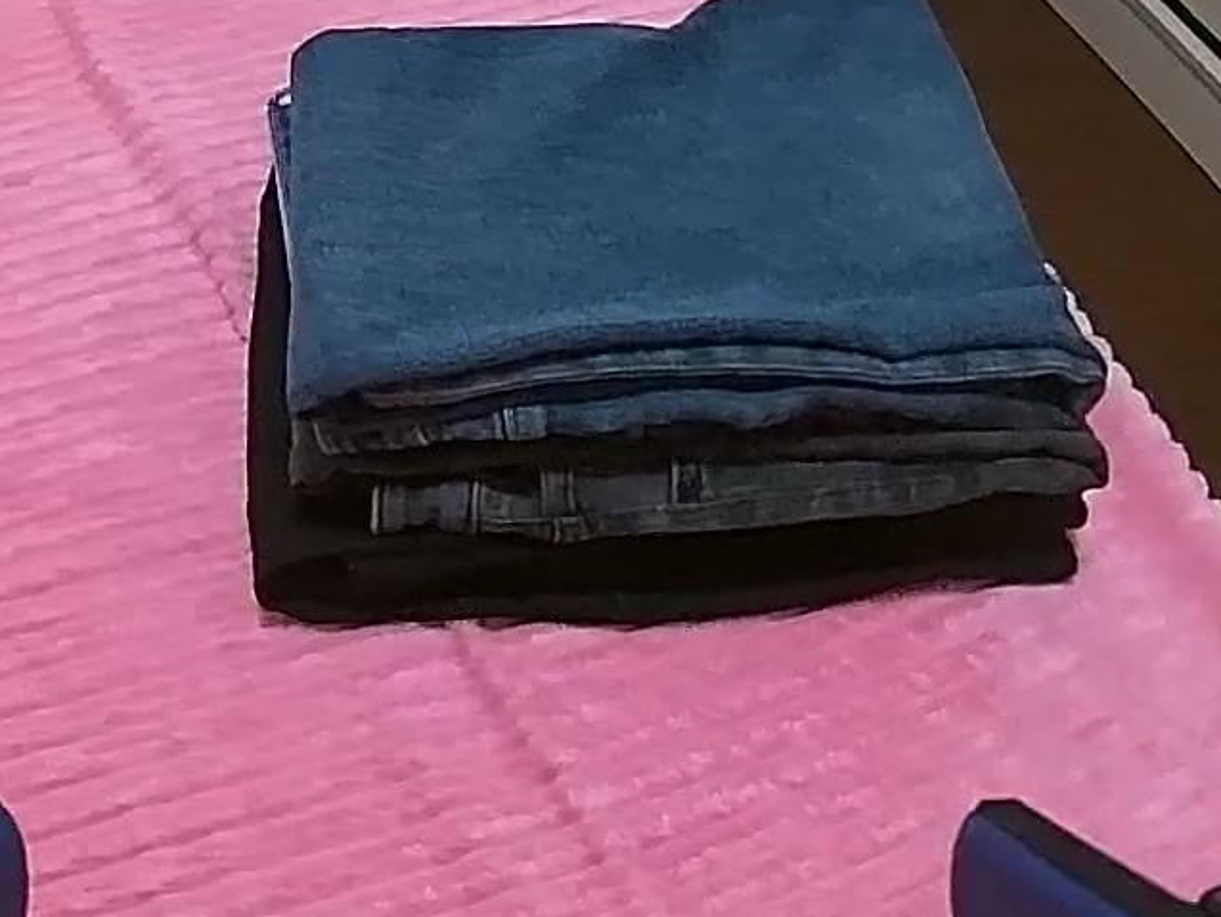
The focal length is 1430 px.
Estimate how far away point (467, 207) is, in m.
0.557
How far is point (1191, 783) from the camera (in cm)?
53.6
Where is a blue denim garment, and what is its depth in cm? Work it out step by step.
Pixel: (766, 192)
Opposite edges: (282, 182), (1005, 180)
Apparent size = sqrt((1005 - 282)^2 + (182 - 180)^2) = 723 px
Physical size ≈ 30.4 cm
Depth = focal length * physical size / apparent size = 1430 * 30.4 / 723 = 60.1 cm
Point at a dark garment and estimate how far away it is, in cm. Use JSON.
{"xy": [320, 563], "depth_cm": 54.8}
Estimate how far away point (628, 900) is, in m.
0.508
